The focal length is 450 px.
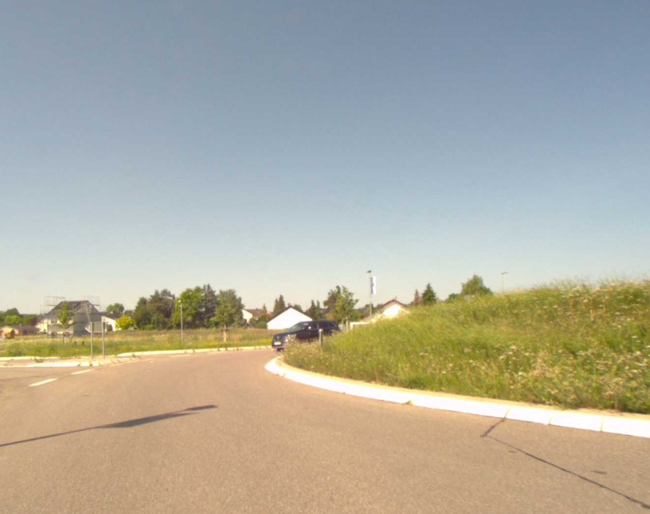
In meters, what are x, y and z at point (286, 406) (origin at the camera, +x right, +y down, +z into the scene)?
(-0.75, 2.75, 7.95)

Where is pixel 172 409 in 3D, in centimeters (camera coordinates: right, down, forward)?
(-289, 283, 771)

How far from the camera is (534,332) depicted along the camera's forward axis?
9898 mm

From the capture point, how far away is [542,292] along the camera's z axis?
1375 centimetres

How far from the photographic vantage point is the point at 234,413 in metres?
7.29

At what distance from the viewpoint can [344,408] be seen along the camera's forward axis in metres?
7.65

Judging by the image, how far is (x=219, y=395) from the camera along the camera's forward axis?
9064 millimetres

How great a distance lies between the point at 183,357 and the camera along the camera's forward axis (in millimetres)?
21803

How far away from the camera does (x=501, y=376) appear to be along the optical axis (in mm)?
7572

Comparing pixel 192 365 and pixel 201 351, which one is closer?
pixel 192 365

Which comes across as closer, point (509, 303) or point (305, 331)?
point (509, 303)

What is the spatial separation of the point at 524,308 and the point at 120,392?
11227 mm

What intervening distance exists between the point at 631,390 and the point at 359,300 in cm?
3284

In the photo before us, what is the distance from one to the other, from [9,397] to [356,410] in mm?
8406

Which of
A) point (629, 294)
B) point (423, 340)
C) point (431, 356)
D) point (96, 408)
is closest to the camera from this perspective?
point (96, 408)

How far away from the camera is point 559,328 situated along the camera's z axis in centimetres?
1156

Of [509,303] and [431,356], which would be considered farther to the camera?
[509,303]

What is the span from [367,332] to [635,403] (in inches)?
316

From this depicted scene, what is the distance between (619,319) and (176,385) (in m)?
10.5

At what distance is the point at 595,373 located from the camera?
6.95m

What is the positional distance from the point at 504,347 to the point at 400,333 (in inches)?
151

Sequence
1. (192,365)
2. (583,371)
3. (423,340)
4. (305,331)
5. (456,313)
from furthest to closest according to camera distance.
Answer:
(305,331) → (192,365) → (456,313) → (423,340) → (583,371)

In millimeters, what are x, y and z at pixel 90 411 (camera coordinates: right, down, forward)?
(-4498, 2915, 7605)
